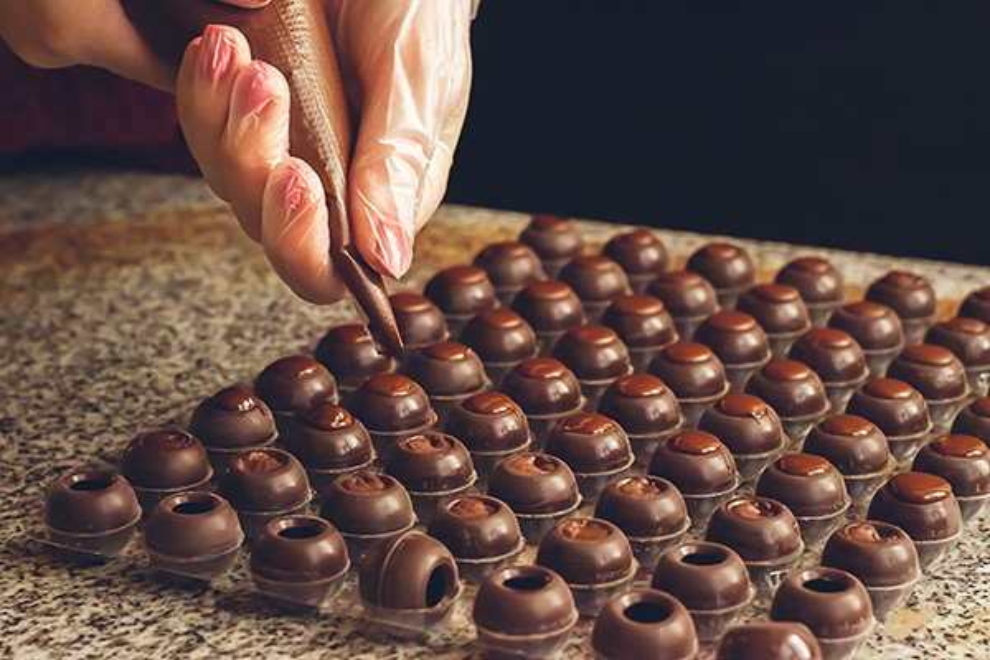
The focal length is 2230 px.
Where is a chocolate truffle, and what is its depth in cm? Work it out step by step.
Pixel: (408, 581)
Endpoints: (365, 611), (451, 555)
Span in pixels = sqrt((451 - 365)**2 + (611 - 555)**2) = 103 px
Real span ~ 2.6 cm
Distance = focal length * real span / span in pixels = 2230 * 2.6 / 103 = 56.3 cm
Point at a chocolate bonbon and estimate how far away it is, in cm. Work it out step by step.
Pixel: (91, 512)
Endpoints: (45, 509), (139, 515)
Span in pixels = sqrt((139 - 45)**2 + (515 - 509)**2) = 94 px
Real span ~ 2.6 cm
Distance = focal length * real span / span in pixels = 2230 * 2.6 / 94 = 61.7 cm
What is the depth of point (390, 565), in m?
0.570
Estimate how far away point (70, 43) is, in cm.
70.7
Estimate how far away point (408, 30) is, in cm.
69.7
